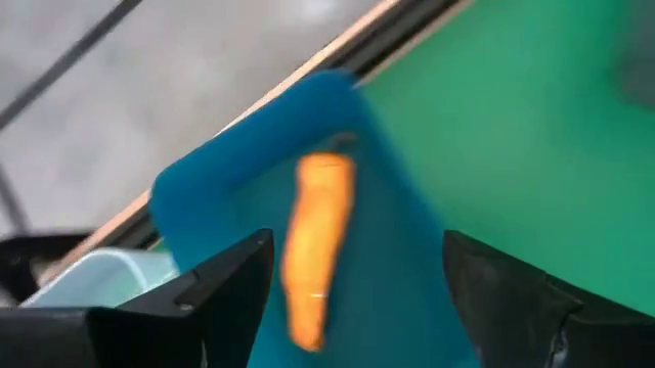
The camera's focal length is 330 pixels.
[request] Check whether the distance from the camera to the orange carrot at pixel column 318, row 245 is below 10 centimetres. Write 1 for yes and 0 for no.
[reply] 0
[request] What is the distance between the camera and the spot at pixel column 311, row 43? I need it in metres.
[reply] ~1.19 metres
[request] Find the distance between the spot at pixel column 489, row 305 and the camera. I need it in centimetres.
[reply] ~8 centimetres
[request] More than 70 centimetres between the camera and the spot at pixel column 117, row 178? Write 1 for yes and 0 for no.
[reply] 1
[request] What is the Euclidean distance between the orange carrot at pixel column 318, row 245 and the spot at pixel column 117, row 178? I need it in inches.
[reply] ~56 inches
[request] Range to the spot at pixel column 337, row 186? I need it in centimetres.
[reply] ~20 centimetres
